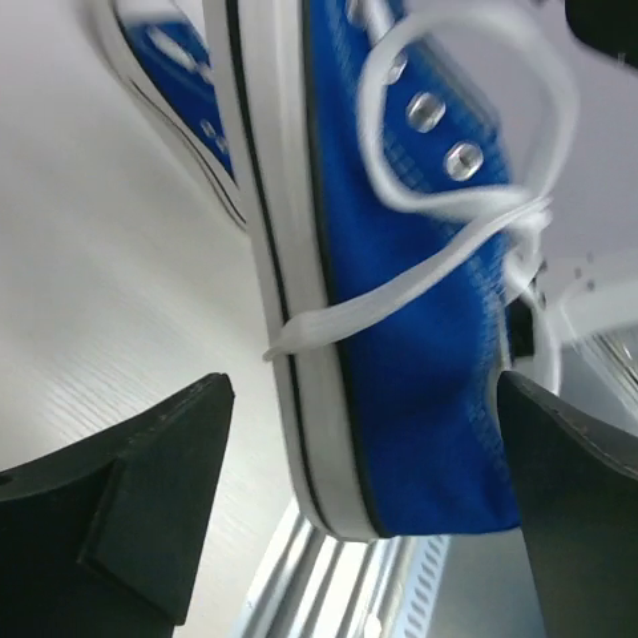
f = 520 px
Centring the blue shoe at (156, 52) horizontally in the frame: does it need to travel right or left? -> right
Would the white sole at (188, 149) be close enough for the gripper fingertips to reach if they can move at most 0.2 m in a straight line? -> no
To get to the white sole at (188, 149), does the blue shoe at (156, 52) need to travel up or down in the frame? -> down
